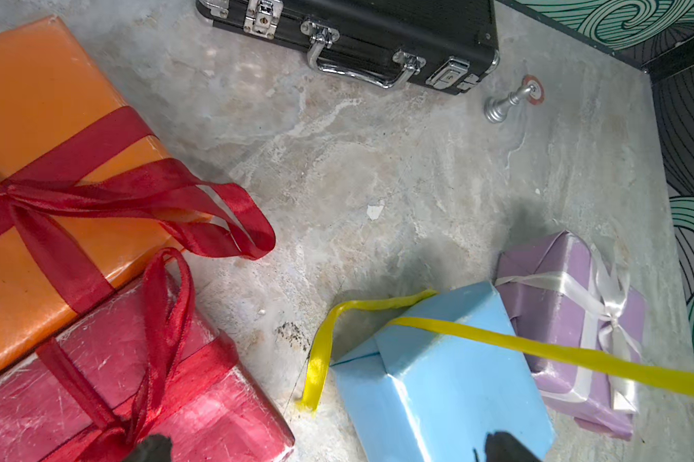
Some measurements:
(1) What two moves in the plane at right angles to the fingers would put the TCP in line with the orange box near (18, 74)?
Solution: 16.4 centimeters to the left and 8.3 centimeters up
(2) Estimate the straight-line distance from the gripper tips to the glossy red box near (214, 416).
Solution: about 12.4 centimeters
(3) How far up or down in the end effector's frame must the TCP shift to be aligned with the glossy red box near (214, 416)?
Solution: 7.8 centimeters down
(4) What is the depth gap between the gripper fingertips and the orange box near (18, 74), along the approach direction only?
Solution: about 14.0 centimeters
